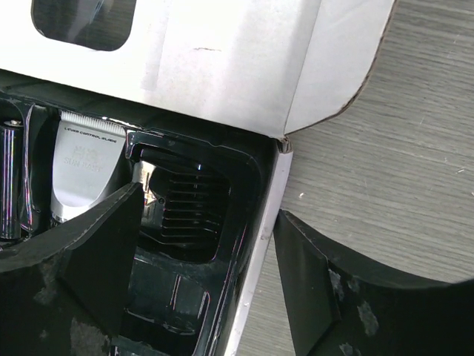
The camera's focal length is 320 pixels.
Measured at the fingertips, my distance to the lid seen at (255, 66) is 6.9 centimeters.
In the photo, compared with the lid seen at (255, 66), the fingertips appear lower.
